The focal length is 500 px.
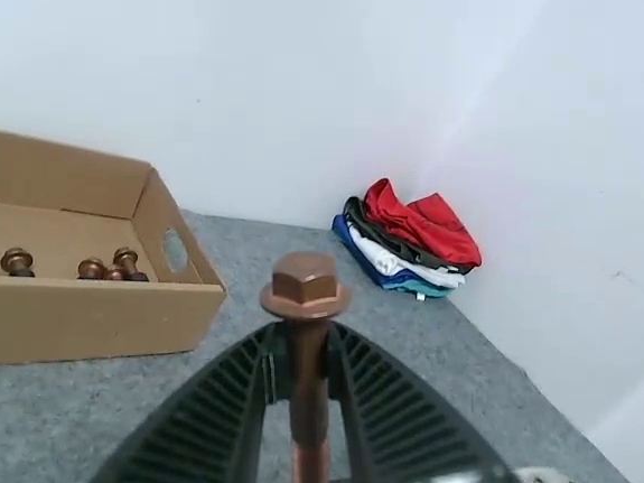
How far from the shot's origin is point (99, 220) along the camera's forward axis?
0.492 m

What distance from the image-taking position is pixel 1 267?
38.1 centimetres

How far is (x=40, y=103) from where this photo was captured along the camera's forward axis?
0.454m

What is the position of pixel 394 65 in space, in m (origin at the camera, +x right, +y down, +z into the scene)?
(0.093, -0.225, 0.651)

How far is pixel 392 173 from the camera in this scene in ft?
2.560

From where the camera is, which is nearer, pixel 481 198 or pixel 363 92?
pixel 363 92

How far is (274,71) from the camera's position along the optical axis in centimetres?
56.1

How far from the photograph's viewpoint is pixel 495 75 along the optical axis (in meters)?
0.753

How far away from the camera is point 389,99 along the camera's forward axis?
681 mm

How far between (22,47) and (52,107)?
0.181 ft

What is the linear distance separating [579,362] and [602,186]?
226 mm

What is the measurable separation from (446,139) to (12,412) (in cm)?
67.9

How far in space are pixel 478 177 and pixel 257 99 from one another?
1.214 ft

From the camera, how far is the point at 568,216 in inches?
26.10

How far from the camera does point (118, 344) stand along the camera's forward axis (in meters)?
0.359

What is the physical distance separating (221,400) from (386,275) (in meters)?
0.590

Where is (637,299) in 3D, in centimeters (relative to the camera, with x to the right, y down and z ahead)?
(37.9, 7.0, 59.8)

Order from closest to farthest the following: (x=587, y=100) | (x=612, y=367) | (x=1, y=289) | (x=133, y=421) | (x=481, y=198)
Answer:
(x=1, y=289) → (x=133, y=421) → (x=612, y=367) → (x=587, y=100) → (x=481, y=198)

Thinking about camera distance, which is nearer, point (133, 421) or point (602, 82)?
point (133, 421)

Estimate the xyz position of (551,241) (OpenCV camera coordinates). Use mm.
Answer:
(310, 0, 677)

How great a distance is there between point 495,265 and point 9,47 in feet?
2.054

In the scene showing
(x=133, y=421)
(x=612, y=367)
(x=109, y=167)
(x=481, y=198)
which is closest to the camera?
(x=133, y=421)

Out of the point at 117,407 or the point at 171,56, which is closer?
the point at 117,407
